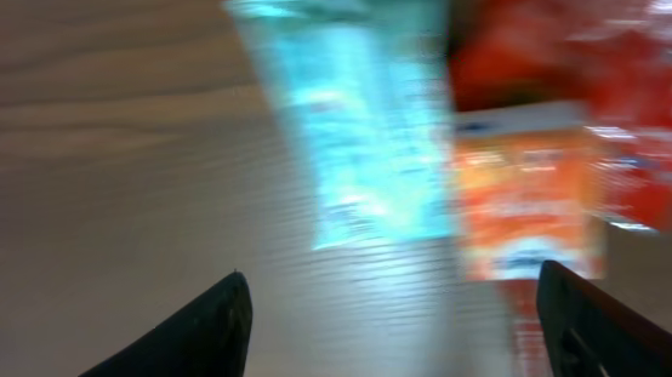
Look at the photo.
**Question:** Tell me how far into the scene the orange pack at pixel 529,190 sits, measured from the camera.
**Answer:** About 0.140 m.

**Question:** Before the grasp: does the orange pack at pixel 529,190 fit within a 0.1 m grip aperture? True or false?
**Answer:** True.

